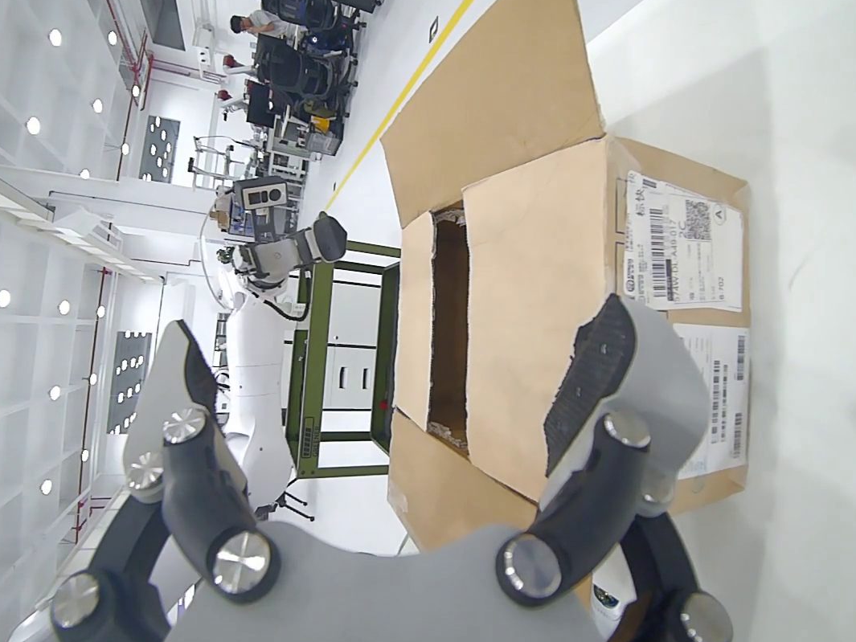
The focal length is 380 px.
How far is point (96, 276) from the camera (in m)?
6.45
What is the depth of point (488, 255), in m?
0.31
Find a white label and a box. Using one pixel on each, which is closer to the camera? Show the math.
White label: pixel (685, 240), depth ≈ 23.4 cm
Box: pixel (528, 214), depth ≈ 26.8 cm
Depths: 23.4 < 26.8
Answer: white label
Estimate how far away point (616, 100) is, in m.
0.39
